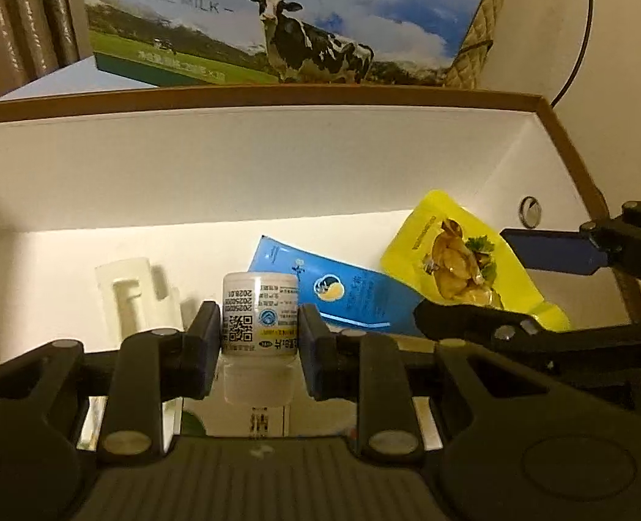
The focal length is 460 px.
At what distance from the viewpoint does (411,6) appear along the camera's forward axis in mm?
230

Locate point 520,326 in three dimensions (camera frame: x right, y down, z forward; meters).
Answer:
(0.067, 0.023, 0.143)

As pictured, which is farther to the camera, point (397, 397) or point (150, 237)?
point (150, 237)

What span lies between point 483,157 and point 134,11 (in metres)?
0.26

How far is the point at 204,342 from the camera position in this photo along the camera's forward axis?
0.371 feet

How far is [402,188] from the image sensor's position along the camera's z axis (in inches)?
11.39

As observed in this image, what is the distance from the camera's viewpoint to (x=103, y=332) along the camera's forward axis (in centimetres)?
24.0

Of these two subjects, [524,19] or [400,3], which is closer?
[400,3]

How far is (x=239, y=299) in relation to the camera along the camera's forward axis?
0.487 ft

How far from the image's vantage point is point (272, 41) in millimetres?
273

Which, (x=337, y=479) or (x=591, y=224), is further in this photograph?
(x=591, y=224)

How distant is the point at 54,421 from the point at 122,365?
2.1cm

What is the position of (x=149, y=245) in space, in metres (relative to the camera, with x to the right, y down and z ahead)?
(-0.105, -0.008, 0.269)

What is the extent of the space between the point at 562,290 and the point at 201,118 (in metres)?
0.22

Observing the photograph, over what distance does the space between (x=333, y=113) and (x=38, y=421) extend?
189 mm

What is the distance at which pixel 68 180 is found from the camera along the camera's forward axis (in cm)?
21.7

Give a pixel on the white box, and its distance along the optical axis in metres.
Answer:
[211,174], 0.239 metres

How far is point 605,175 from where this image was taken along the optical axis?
660mm
